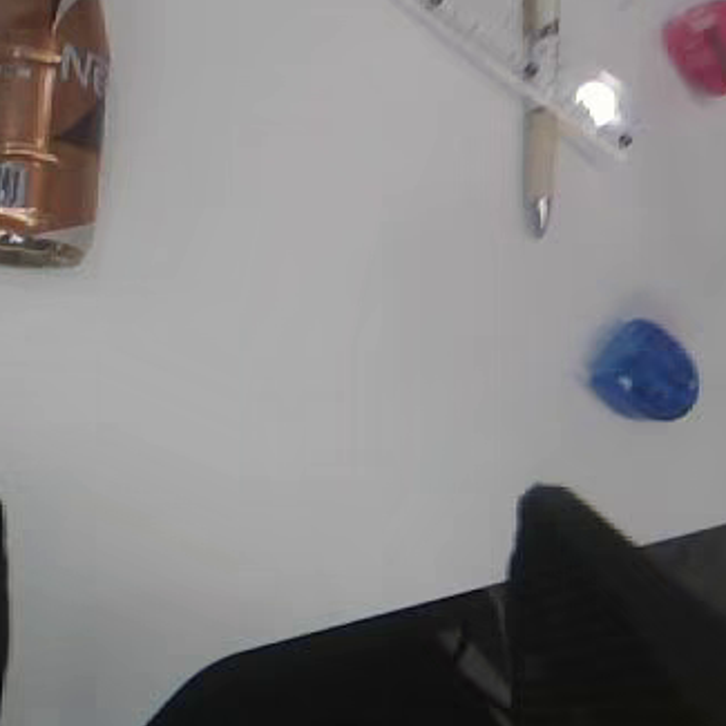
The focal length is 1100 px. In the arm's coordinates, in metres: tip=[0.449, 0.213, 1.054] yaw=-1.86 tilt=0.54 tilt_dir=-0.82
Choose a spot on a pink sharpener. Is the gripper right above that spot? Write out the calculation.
Pink sharpener: pixel (713, 41)
Where the gripper would land: (18, 434)
Offset right in the image ≈ 0.285 m
Offset up in the image ≈ 0.166 m
Image right, in the arm's axes = (cos(yaw), sin(yaw)) = (cos(-1.86), sin(-1.86)) = (-0.285, -0.958)
Image up, in the arm's axes = (-sin(yaw), cos(yaw)) = (0.958, -0.285)
Move = offset right × image right + offset up × image up = 0.285 × (-0.285, -0.958) + 0.166 × (0.958, -0.285) = (0.078, -0.320) m
Target = tip + move = (0.449, 0.213) + (0.078, -0.320) = (0.527, -0.107) m
Length of the move = √(0.078² + (-0.320)²) = 0.329 m
Lined up (within 0.02 m)? 0.329 ≥ 0.02, so no
